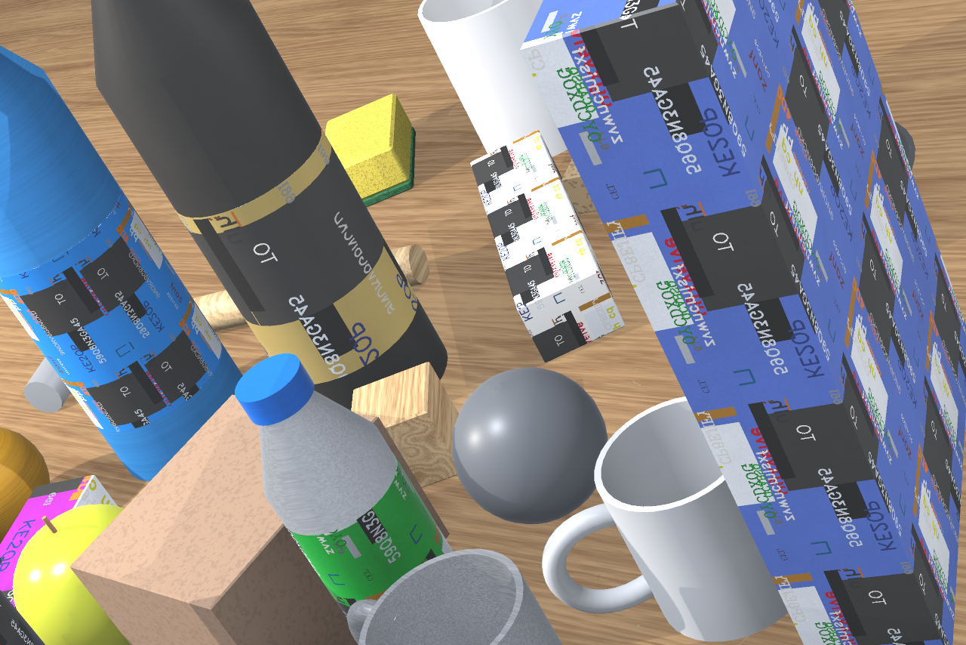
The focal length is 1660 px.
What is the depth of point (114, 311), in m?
0.910
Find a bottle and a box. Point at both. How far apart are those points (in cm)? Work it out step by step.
Bottle: pixel (336, 484), depth: about 67.9 cm
Box: pixel (544, 248), depth: about 91.2 cm
Offset in the image plane: about 14.2 cm
Depth offset = 91.2 - 67.9 = 23.3 cm
Distance = sqrt(offset in the image plane^2 + depth offset^2) = sqrt(14.2^2 + 23.3^2) = 27.3 cm
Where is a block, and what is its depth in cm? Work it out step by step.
Pixel: (414, 419)
Edges: (385, 377), (443, 479)
Size in pixels = sqrt((443 - 385)^2 + (479 - 377)^2) = 117 px
Actual size: about 6.1 cm
Depth = focal length * actual size / size in pixels = 1660 * 6.1 / 117 = 86.5 cm
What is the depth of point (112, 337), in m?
0.915
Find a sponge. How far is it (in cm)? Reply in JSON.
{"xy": [376, 148], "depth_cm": 112.2}
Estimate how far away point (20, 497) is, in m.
0.961
